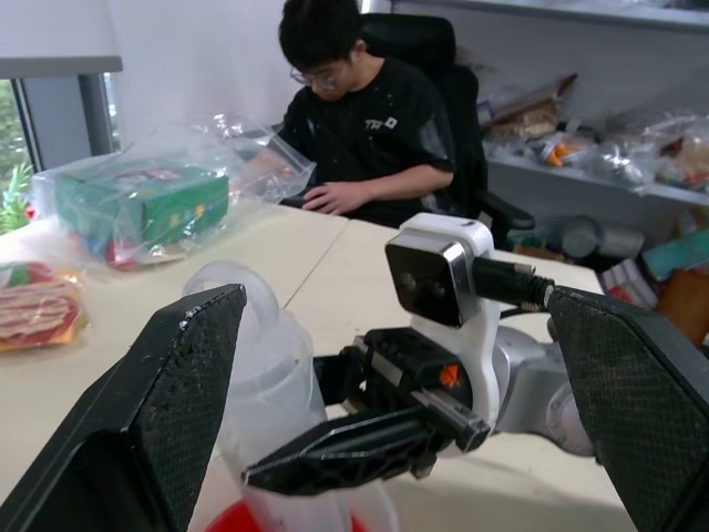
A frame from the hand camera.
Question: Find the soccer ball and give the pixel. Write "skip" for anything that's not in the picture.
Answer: skip

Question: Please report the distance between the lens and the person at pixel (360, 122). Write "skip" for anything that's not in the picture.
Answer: About 1.070 m

